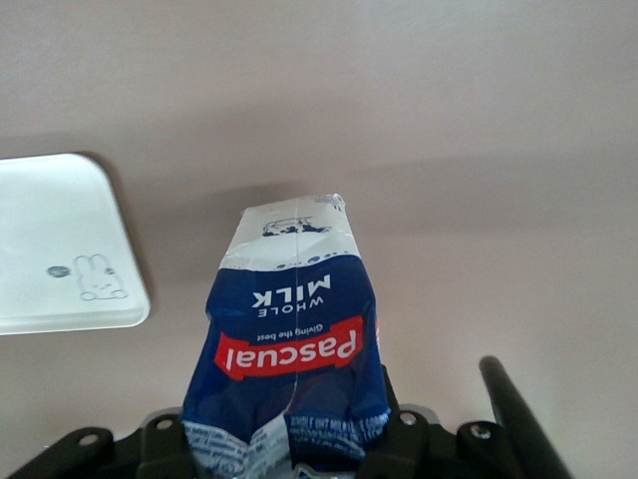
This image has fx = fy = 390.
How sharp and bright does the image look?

Slightly soft and rather dim

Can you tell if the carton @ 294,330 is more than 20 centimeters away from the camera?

No.

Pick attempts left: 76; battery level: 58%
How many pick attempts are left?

76 attempts

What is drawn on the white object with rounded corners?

A simple rabbit outline

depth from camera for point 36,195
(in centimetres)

42 centimeters.

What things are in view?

A milk package, a white object with rounded corners, and black gripper parts

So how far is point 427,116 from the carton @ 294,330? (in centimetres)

31 centimeters.

